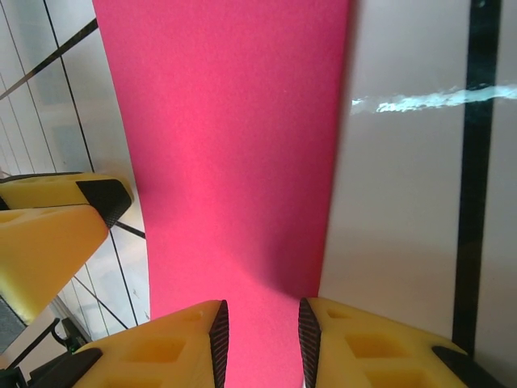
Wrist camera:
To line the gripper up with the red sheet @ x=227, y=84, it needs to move 0.01m left.
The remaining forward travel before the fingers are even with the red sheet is 0.03m.
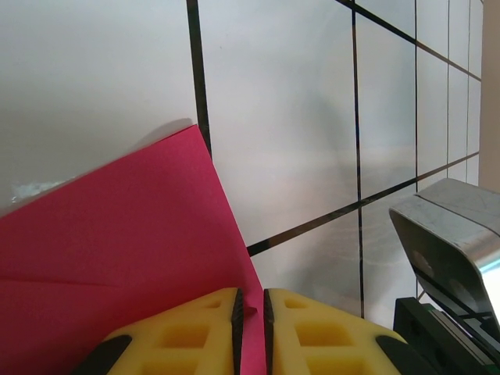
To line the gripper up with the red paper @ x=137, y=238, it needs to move 0.03m left.
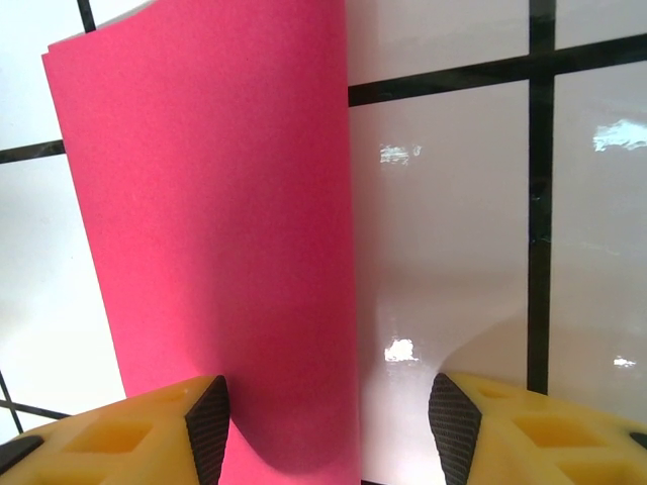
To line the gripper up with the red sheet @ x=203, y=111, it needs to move 0.03m left.
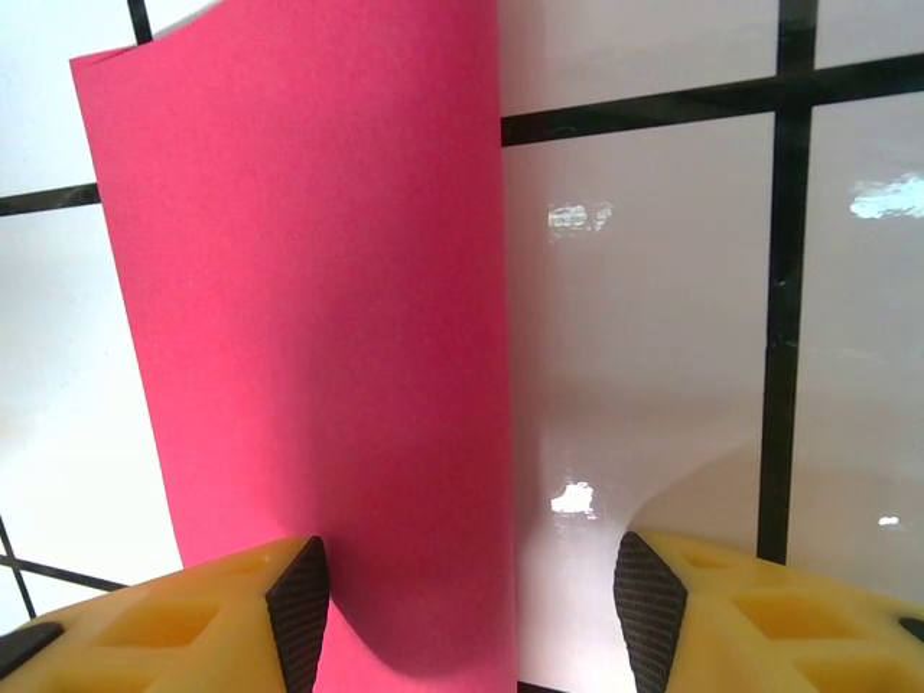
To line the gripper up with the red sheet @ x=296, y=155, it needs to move 0.03m left.
